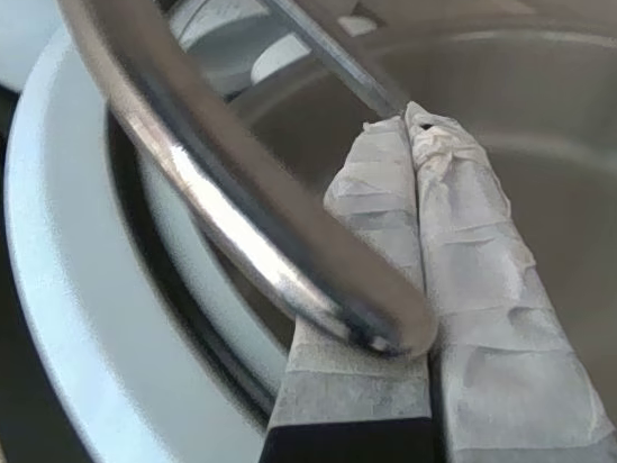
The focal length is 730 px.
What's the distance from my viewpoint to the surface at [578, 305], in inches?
Approximately 14.1in.

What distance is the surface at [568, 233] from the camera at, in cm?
Its depth is about 37.9cm.

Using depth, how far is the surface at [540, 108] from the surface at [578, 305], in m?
0.108m or so.

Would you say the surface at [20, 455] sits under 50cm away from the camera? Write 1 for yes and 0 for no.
1

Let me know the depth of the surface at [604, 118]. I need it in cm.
38.0cm from the camera.

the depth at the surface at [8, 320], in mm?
394mm from the camera.

